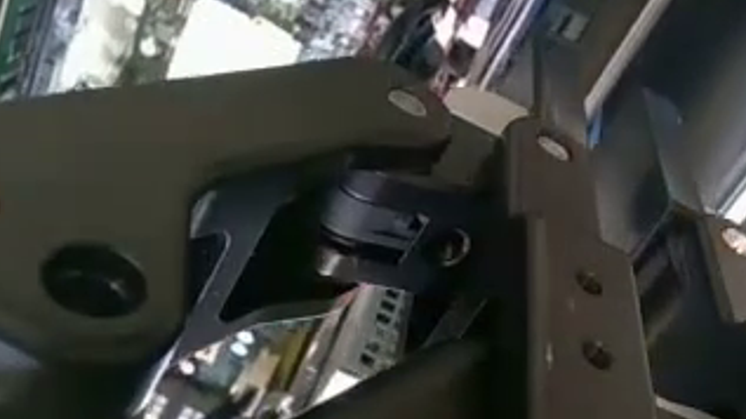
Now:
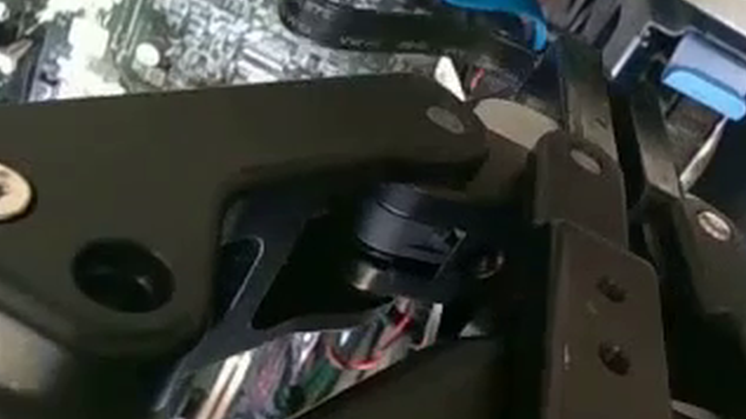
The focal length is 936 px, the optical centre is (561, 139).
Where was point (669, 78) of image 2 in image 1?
out of view
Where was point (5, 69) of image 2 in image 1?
out of view
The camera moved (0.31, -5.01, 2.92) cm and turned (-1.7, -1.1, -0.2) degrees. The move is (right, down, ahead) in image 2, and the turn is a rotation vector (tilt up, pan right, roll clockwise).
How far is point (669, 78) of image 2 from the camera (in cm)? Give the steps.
Match in image 1: out of view, so can't triangulate
Depth ≈ 17.2 cm
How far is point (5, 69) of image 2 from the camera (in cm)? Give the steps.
Match in image 1: out of view, so can't triangulate
Depth ≈ 32.8 cm
